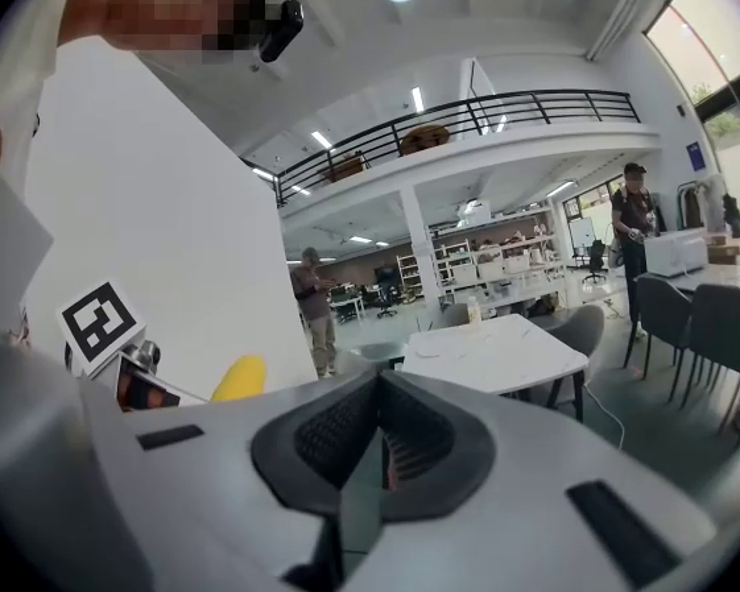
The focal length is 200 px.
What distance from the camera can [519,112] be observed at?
187.7 centimetres

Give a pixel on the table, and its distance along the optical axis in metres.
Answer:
(486, 352), 0.787 metres

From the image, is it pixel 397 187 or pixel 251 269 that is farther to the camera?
pixel 397 187

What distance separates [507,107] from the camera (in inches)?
79.57

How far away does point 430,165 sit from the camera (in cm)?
244.6

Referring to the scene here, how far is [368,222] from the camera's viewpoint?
4.872 meters

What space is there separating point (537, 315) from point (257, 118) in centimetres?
650.9

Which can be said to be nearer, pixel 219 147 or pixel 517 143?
pixel 219 147

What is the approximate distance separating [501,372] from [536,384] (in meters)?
0.130

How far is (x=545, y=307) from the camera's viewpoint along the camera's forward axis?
2438mm

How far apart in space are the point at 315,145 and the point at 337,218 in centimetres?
317.5

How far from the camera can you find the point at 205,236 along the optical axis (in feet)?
2.627

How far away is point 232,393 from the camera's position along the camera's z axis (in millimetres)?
163

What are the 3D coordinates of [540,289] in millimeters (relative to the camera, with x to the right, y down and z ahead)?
(2605, -45, 2490)

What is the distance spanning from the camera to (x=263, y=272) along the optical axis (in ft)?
4.013

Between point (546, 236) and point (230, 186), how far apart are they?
3614mm

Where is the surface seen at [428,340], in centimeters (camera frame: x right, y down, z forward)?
(32.9, 26.0, 110.6)

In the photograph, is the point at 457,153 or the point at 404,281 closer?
the point at 457,153
